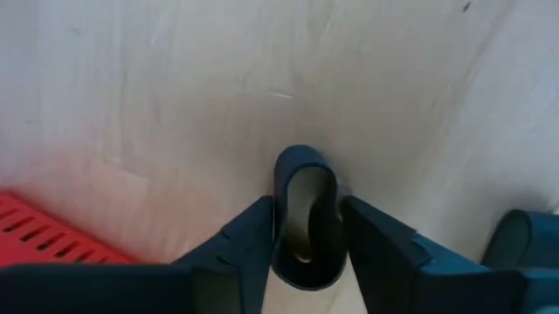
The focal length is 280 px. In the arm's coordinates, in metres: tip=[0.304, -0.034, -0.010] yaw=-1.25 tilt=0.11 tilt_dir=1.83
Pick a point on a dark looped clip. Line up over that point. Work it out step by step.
Dark looped clip: pixel (305, 217)
Where the gripper would land: (308, 208)
Offset right in the picture ~ -0.001 m
Offset up in the picture ~ -0.002 m
Picture right, in the arm's axes = (cos(yaw), sin(yaw)) = (cos(-1.25), sin(-1.25)) = (0.315, -0.949)
Picture up, in the arm's axes = (-sin(yaw), cos(yaw)) = (0.949, 0.315)
Move = offset right * picture right + offset up * picture up = -0.001 * (0.315, -0.949) + (-0.002) * (0.949, 0.315) = (-0.002, 0.000) m
Target = tip + move = (0.304, -0.034) + (-0.002, 0.000) = (0.302, -0.034) m
Length of the move = sqrt((-0.002)**2 + 0.000**2) = 0.002 m
Lined up before the move (within 0.02 m)? 0.002 < 0.02, so yes
